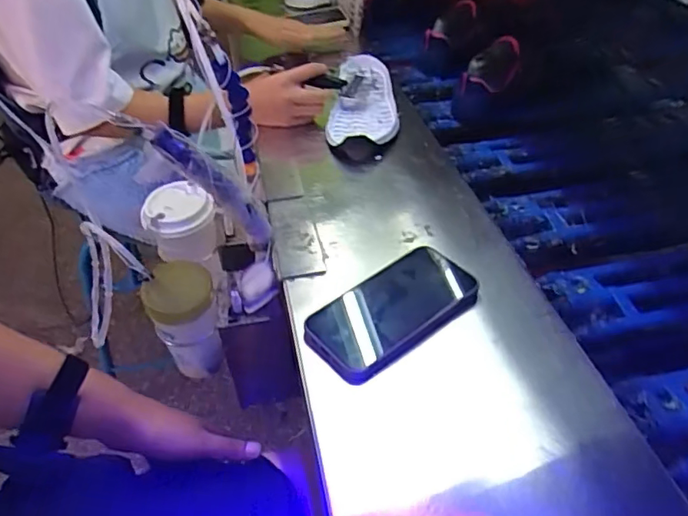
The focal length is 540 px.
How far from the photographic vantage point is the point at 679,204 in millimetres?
665

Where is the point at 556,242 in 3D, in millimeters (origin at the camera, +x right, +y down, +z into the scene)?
(252, -18, 641)

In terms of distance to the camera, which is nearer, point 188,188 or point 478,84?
point 188,188

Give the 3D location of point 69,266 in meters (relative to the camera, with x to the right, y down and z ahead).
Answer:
(-0.916, 0.028, 1.768)

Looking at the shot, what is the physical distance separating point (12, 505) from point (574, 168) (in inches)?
29.30

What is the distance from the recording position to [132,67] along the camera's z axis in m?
0.85

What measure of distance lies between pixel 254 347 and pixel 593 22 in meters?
1.13

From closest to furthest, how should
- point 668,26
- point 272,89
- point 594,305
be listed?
point 594,305
point 272,89
point 668,26

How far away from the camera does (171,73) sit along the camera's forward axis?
913mm

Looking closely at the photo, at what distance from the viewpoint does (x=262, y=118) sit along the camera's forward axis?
78.2 cm

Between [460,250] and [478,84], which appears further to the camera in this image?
[478,84]

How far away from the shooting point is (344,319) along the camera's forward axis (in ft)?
1.58

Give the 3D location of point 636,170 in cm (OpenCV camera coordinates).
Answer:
(39.1, -11.7, 72.5)

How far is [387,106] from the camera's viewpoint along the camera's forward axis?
809mm

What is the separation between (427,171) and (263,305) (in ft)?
0.90

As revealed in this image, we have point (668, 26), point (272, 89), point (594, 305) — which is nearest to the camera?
point (594, 305)

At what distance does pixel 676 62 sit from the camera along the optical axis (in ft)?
3.71

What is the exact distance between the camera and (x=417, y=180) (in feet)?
2.21

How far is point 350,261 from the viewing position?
1.848 feet

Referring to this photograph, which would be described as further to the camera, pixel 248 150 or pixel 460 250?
pixel 248 150

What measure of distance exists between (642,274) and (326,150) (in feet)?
1.38

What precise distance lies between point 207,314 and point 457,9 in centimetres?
76.7

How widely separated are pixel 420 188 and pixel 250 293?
24.5cm
